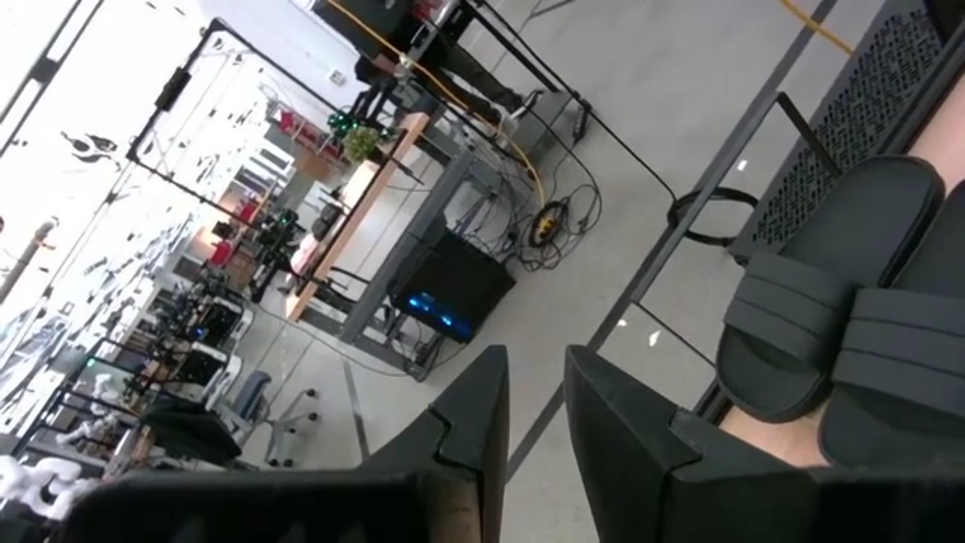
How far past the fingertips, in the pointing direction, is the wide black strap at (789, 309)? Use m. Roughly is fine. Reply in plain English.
Approximately 0.24 meters.
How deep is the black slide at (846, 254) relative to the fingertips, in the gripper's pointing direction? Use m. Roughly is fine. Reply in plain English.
Approximately 0.26 meters.
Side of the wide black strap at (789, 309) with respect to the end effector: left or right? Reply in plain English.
I'd say right.
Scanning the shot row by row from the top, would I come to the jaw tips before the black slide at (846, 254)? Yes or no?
No.
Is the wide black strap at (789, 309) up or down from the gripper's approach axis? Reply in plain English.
Go down.
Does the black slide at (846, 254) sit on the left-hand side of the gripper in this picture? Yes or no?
no
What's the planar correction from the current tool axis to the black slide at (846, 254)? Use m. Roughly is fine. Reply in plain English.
It's 0.27 meters to the right and 0.06 meters down.
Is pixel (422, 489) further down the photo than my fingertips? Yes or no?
Yes.
